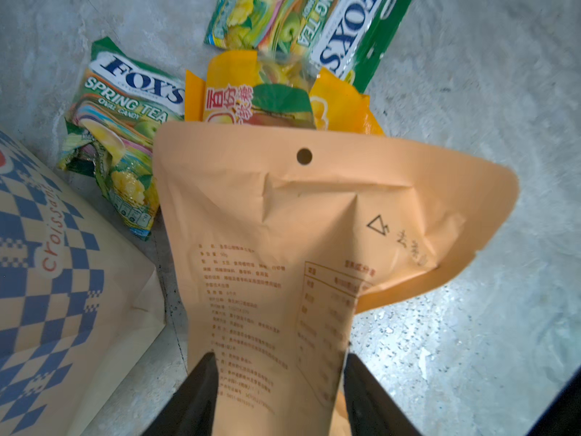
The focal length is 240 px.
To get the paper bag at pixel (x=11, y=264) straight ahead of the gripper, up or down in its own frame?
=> up
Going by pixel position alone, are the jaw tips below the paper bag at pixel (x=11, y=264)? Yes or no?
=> yes
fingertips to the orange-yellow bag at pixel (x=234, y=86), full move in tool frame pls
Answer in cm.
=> 3.0 cm to the left, then 9.1 cm up, then 13.7 cm forward
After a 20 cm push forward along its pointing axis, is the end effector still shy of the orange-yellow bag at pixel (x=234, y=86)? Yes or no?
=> no
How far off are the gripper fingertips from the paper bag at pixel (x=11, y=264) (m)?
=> 0.122 m
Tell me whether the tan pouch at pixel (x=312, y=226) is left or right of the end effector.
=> right
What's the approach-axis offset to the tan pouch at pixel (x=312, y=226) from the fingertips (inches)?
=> 1.4 in
